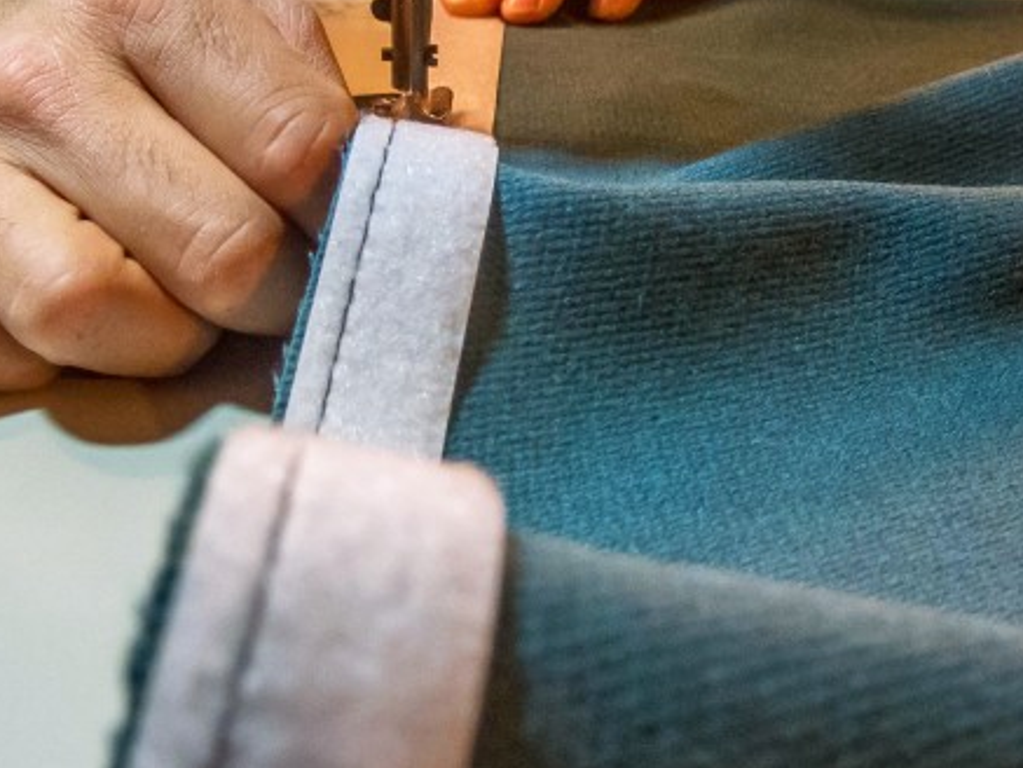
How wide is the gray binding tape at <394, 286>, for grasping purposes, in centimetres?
The gray binding tape at <394, 286>: about 3.8 cm.
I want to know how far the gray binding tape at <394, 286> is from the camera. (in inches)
About 15.5 in.
